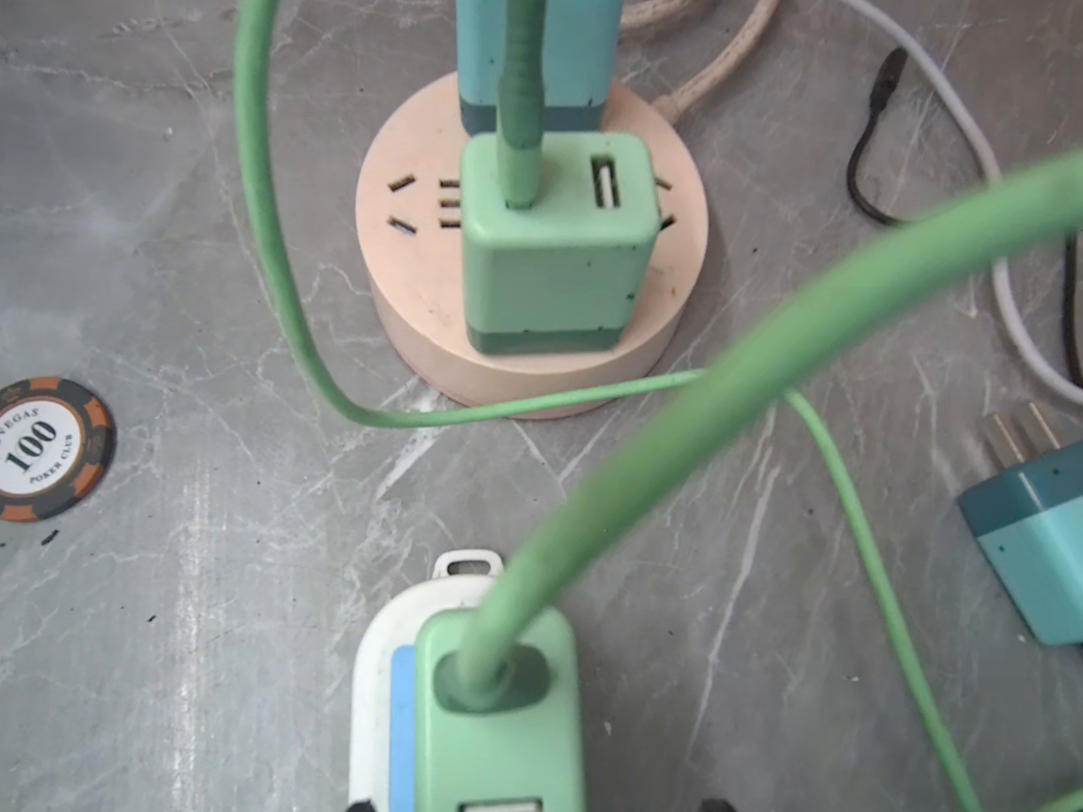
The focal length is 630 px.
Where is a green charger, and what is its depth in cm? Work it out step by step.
Location: (498, 741)
Endpoints: (415, 761), (582, 758)
Span in pixels = √((582 - 415)² + (761 - 758)²) = 167 px
Physical span ≈ 2.5 cm
Depth = focal length × physical span / span in pixels = 630 × 2.5 / 167 = 9.4 cm
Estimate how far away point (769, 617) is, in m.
0.18
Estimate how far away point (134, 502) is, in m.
0.18
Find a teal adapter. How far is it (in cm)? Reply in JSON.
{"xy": [1081, 530], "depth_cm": 16.3}
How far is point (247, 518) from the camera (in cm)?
17.8
